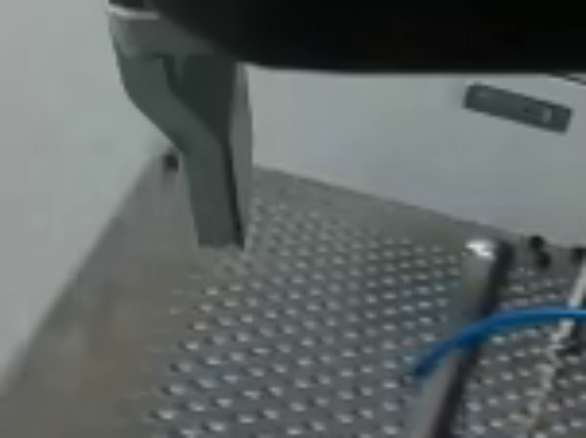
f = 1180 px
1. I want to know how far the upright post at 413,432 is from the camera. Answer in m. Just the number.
0.285
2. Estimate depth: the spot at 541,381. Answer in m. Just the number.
0.576
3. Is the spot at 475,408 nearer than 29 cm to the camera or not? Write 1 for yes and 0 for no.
0
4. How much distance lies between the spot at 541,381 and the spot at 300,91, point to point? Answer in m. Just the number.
0.676
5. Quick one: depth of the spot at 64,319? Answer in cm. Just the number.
51.7
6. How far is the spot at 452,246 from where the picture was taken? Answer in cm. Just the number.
72.3
